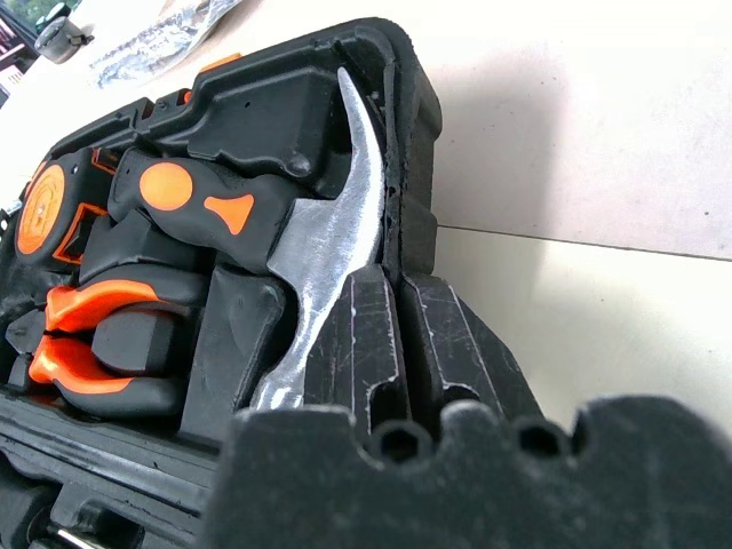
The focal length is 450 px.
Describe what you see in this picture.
A black robot gripper is at the head of a claw hammer that lies in a black case with other black and orange tools, on a pale surface.
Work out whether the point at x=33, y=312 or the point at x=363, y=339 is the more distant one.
the point at x=33, y=312
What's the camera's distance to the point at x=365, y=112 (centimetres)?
12.3 cm
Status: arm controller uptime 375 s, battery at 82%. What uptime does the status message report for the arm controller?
375 s
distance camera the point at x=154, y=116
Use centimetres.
17.4 cm
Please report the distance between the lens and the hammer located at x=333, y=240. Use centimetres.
11.6 cm
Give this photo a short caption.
Gripper over an open tool case
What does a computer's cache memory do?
It keeps frequently used data close to the processor so it can be reached faster.
